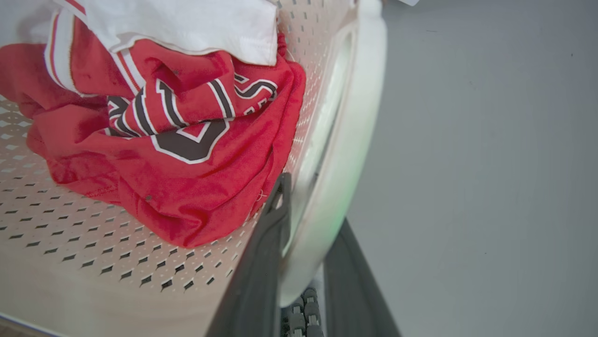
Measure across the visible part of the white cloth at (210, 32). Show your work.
True span ≈ 13.0 cm
Opposite edges: (94, 32), (276, 32)
Apparent span = 276 − 94 = 182 px
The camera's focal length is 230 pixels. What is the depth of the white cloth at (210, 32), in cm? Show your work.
Depth = focal length × true span ÷ apparent span = 230 × 13.0 ÷ 182 = 16.4 cm
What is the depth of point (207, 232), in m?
0.18
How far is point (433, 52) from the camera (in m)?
0.41
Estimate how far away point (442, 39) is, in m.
0.41
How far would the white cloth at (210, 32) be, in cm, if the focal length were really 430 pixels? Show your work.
Depth = focal length × true span ÷ apparent span = 430 × 13.0 ÷ 182 = 30.7 cm
